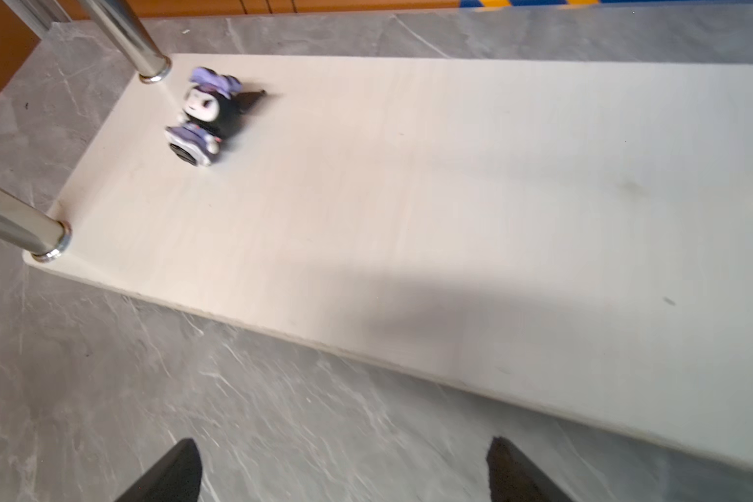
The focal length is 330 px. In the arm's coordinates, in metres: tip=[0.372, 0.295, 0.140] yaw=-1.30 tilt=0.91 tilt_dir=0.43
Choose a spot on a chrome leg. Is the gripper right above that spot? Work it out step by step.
Chrome leg: pixel (114, 26)
Spot straight below the gripper: (381, 440)
Gap right in the image ~ -0.174 m
Gap up in the image ~ 0.266 m
Image right, in the arm's axes = (cos(yaw), sin(yaw)) = (cos(-1.30), sin(-1.30)) = (0.267, -0.964)
Image up, in the arm's axes = (-sin(yaw), cos(yaw)) = (0.964, 0.267)
Move = gap right * image right + gap up * image up = -0.174 * (0.267, -0.964) + 0.266 * (0.964, 0.267) = (0.210, 0.239) m
Target = tip + move = (0.372, 0.295) + (0.210, 0.239) = (0.582, 0.534) m
Length of the move = sqrt(0.210**2 + 0.239**2) = 0.318 m
Lined up (within 0.02 m)? 0.318 >= 0.02, so no
